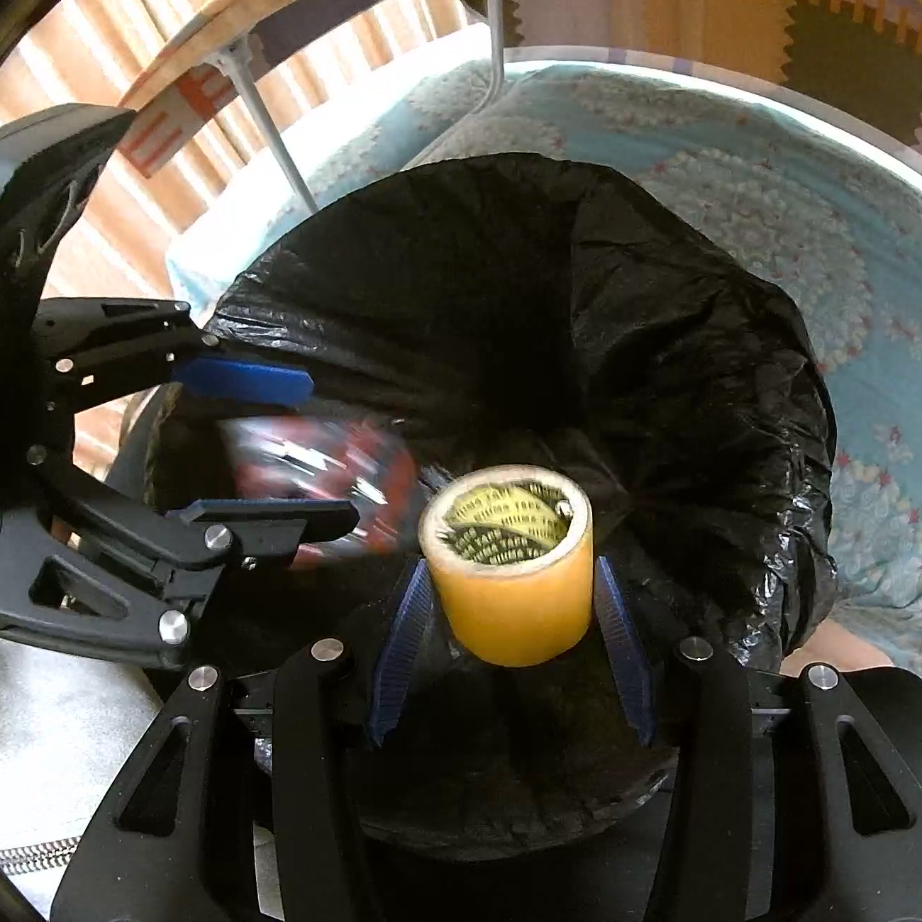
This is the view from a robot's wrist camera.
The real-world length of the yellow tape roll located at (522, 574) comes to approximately 6 cm.
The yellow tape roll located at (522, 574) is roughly 4 cm across.
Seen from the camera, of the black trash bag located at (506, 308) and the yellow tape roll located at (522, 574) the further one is the black trash bag.
